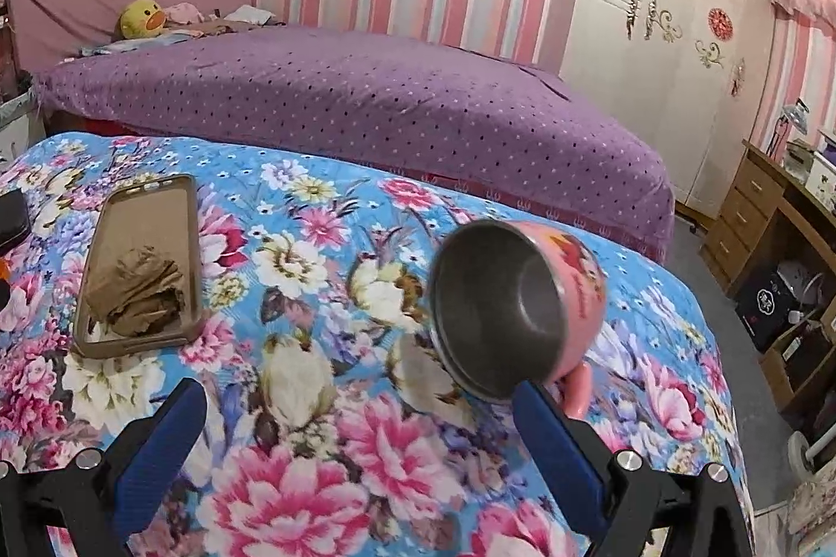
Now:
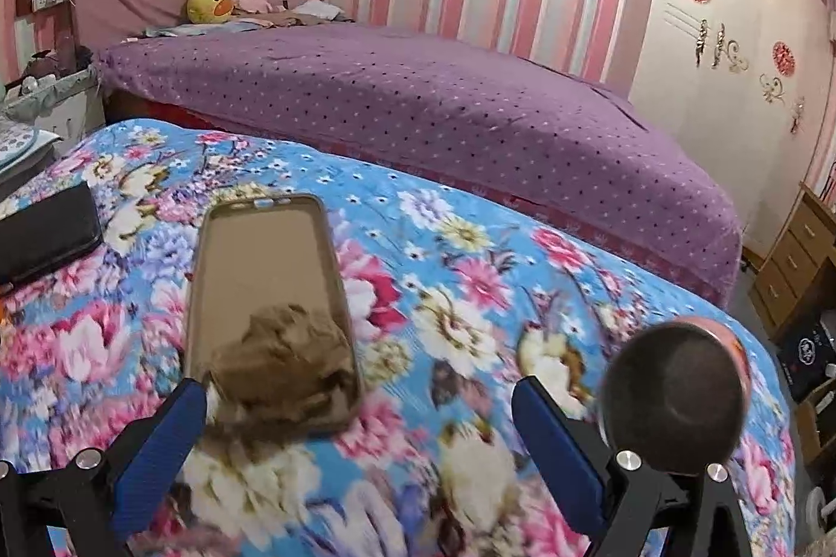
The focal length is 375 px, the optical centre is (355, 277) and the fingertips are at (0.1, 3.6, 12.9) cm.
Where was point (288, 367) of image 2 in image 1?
[128, 282]
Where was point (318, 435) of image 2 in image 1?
[167, 349]
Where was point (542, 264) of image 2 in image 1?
[385, 207]
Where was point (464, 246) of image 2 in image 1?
[309, 199]
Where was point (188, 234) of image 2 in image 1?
[93, 217]
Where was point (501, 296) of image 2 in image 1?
[337, 235]
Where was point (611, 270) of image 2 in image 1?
[467, 208]
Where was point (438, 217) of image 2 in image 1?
[291, 179]
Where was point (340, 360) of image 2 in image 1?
[174, 281]
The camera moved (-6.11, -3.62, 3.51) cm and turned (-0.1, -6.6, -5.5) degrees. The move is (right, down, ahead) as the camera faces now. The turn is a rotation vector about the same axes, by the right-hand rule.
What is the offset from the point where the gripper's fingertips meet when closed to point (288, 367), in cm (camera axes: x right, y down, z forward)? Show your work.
Match in image 1: (128, 282)
Lens distortion: too large to triangulate
Estimated depth ≈ 11.9 cm
Right of the camera = (x − centre x) × depth / focal length = (288 − 355) × 11.9 / 375 = -2.1 cm
Down from the camera = (y − centre y) × depth / focal length = (367 − 277) × 11.9 / 375 = 2.9 cm
From the fingertips = (right, down, depth) − fingertips = (-2.1, 2.9, 11.9) − (0.1, 3.6, 12.9) = (-2.2, -0.7, -1.0) cm
Between the fingers? maybe
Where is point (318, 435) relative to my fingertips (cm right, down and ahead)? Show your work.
Match in image 1: (167, 349)
Lens distortion: too large to triangulate
Estimated depth ≈ 13.9 cm
Right of the camera ≈ -1.5 cm
Down from the camera ≈ 6.3 cm
From the fingertips = (right, down, depth) − fingertips = (-1.5, 6.3, 13.9) − (0.1, 3.6, 12.9) = (-1.6, 2.7, 1.0) cm
Between the fingers? no
